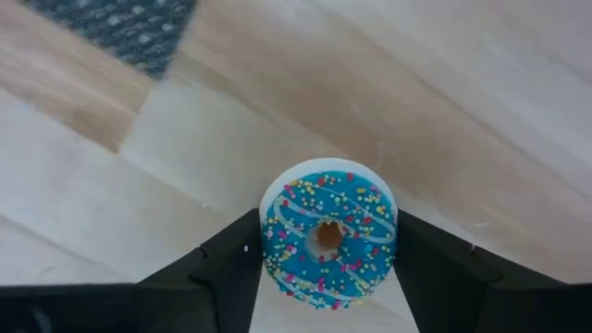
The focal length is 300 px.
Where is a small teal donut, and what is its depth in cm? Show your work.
Pixel: (329, 278)
Edge pixels: (328, 171), (328, 307)
Apparent span = 307 - 171 = 136 px
Real span ≈ 4.3 cm
Distance from the camera = focal length × real span / apparent span = 300 × 4.3 / 136 = 9.5 cm
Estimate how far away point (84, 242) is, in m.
0.11
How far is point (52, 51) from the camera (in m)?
0.10
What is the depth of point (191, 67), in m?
0.10
